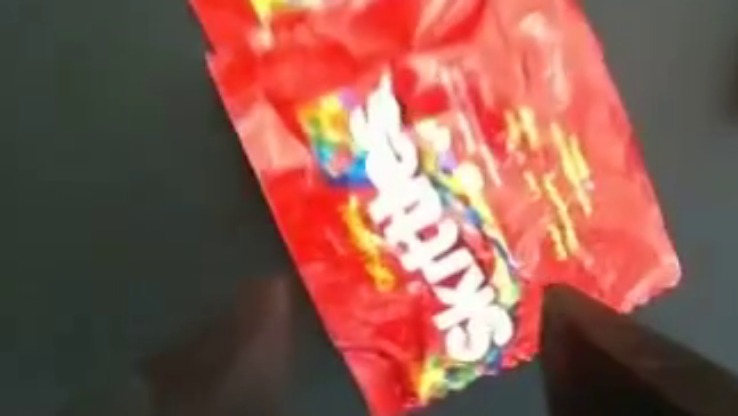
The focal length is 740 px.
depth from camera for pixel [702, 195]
16.3 centimetres
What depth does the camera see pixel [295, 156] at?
15.4 centimetres
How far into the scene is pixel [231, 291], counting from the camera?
15.8 centimetres
